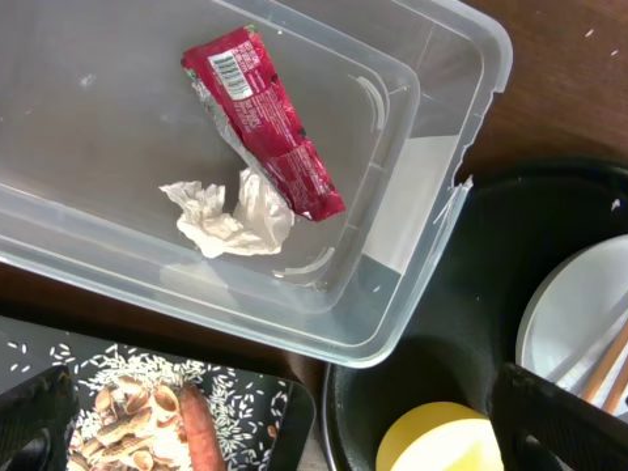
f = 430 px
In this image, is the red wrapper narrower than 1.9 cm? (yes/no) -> no
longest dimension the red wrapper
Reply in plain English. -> 13 cm, roughly.
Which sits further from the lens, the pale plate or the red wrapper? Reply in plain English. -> It would be the pale plate.
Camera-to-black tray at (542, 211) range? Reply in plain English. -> About 33 cm.
